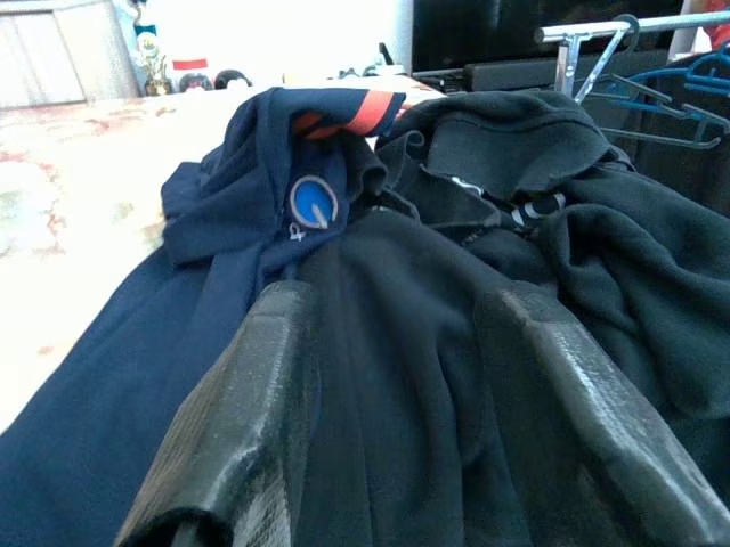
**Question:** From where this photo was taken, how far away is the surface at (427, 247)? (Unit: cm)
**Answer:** ~22.7 cm

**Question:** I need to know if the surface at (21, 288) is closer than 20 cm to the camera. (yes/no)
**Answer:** no

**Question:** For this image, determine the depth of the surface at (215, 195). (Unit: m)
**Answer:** ~0.240 m

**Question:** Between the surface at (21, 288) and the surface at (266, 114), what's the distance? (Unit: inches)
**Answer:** ~8.9 in

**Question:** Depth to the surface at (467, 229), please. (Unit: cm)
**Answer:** ~27.0 cm

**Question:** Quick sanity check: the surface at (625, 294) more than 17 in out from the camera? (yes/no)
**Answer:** no

